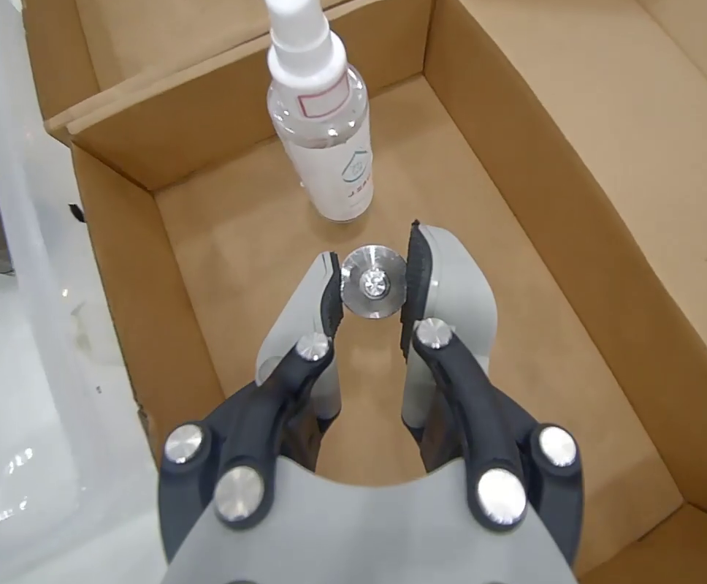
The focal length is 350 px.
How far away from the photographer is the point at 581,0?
201 millimetres

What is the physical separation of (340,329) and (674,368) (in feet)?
0.570

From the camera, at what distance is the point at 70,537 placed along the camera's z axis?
215 millimetres

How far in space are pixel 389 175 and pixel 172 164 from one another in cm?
13.9

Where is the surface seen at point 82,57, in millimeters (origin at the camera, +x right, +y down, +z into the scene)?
(-204, -174, 251)

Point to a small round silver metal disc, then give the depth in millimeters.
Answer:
(372, 291), 132 millimeters

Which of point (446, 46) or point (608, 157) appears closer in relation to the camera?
point (608, 157)

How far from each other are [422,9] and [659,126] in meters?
0.157

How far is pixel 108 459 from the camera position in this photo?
0.724ft

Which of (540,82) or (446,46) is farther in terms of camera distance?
(446,46)

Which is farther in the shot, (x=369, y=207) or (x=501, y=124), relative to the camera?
(x=369, y=207)

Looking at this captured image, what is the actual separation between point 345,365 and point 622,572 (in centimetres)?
18.2

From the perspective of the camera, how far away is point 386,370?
0.209 m

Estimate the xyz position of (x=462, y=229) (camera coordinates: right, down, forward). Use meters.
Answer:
(0.069, -0.039, 0.216)

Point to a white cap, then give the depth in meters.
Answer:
(296, 11), 0.090 meters

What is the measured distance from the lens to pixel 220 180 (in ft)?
0.782

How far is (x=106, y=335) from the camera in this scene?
231mm

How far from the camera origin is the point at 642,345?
0.163m

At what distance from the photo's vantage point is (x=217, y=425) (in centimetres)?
8.1
